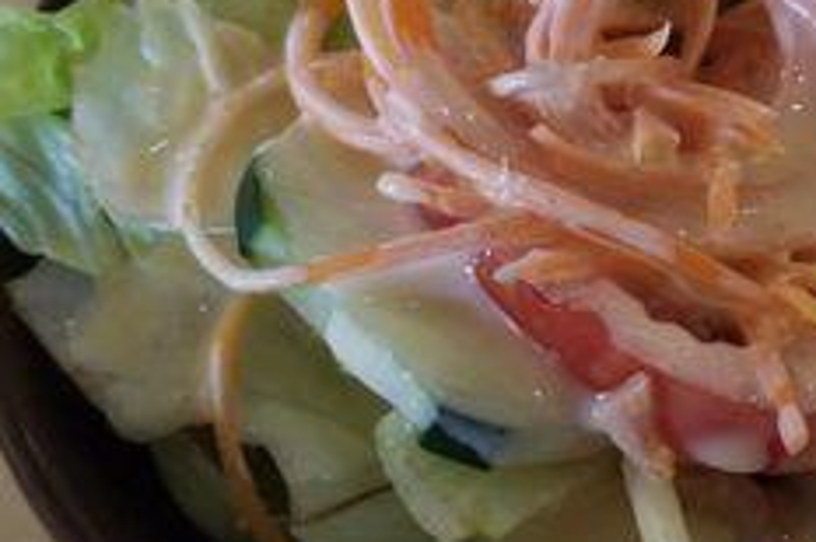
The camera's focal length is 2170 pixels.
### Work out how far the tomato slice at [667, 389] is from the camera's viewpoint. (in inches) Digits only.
7.3

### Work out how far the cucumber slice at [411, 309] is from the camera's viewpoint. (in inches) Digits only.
7.4

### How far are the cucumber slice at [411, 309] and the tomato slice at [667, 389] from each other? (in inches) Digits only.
0.9

